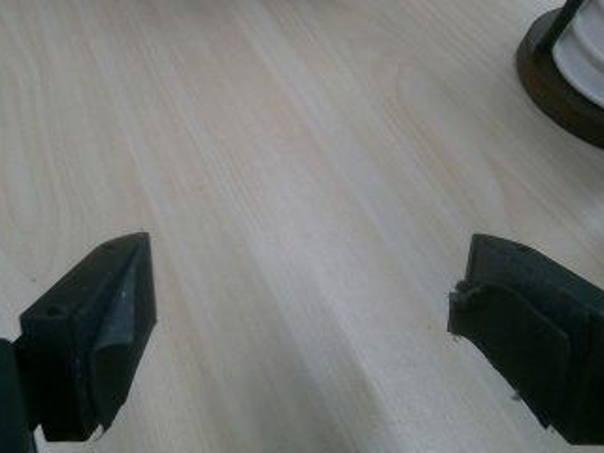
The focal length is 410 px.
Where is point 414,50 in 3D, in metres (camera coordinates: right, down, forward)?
(0.062, -0.098, 0.232)

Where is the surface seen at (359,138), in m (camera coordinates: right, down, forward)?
(0.027, -0.041, 0.196)

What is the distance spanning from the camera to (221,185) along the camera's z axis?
0.175 metres

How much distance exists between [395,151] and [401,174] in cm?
1.3

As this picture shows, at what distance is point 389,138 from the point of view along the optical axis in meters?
0.198

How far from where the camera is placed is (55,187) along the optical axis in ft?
0.544

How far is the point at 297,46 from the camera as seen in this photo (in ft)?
0.739

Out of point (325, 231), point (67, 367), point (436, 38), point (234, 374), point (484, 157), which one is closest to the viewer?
point (67, 367)

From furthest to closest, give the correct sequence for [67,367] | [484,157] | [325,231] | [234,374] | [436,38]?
[436,38]
[484,157]
[325,231]
[234,374]
[67,367]

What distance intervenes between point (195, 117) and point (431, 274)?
127mm

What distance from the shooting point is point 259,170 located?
0.181 m

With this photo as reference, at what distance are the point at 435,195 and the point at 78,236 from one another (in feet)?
0.492

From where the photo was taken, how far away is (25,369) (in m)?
0.062

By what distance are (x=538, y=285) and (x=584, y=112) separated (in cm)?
16.5

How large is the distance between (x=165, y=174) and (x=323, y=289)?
0.084 m

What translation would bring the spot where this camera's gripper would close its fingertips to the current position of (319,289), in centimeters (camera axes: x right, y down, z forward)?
(0.7, 1.7, 4.4)

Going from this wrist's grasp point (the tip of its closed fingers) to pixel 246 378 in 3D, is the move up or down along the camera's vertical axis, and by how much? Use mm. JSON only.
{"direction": "down", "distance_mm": 45}

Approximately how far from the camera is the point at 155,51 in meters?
0.213

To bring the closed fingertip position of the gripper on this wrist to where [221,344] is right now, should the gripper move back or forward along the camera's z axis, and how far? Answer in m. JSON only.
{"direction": "forward", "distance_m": 0.030}

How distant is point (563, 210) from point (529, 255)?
0.404 ft

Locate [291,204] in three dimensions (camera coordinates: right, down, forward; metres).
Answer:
(-0.005, -0.009, 0.174)

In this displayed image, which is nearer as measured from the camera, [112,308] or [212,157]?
[112,308]

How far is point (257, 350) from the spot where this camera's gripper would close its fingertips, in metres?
0.050

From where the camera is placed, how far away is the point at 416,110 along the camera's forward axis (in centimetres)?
20.8

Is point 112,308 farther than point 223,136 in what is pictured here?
No

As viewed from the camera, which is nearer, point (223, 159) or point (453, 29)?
point (223, 159)

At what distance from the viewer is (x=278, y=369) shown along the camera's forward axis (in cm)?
14.1
